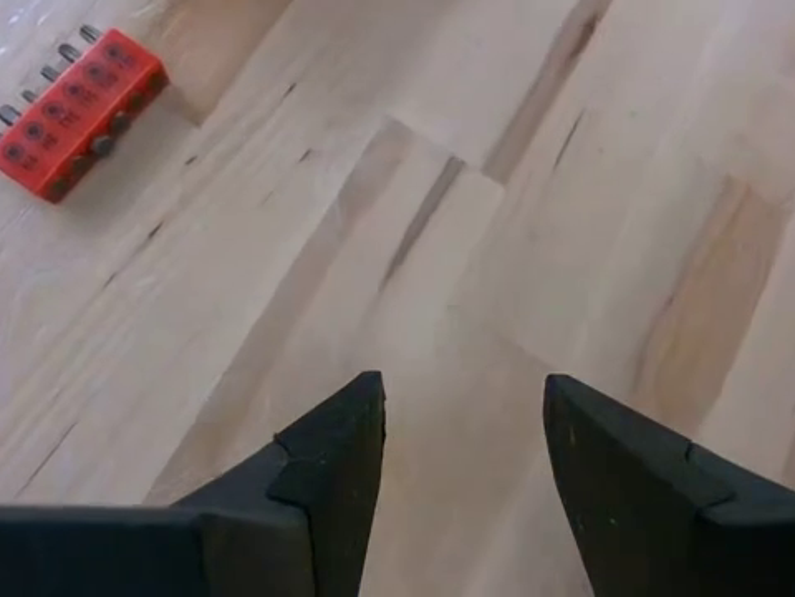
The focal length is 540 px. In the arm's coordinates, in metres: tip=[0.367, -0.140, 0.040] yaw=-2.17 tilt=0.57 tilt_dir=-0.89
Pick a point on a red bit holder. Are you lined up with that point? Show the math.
Red bit holder: pixel (73, 121)
Going straight down, the gripper lands at: (420, 401)
Error right in the image ≈ -0.095 m
Error up in the image ≈ 0.073 m
Image right, in the arm's axes = (cos(yaw), sin(yaw)) = (cos(-2.17), sin(-2.17)) = (-0.564, -0.826)
Image up, in the arm's axes = (-sin(yaw), cos(yaw)) = (0.826, -0.564)
Move = error right × image right + error up × image up = -0.095 × (-0.564, -0.826) + 0.073 × (0.826, -0.564) = (0.114, 0.037) m
Goal = tip + move = (0.367, -0.140) + (0.114, 0.037) = (0.481, -0.103) m
Distance to move = √(0.114² + 0.037²) = 0.120 m
Lined up (within 0.02 m)? 0.120 ≥ 0.02, so no
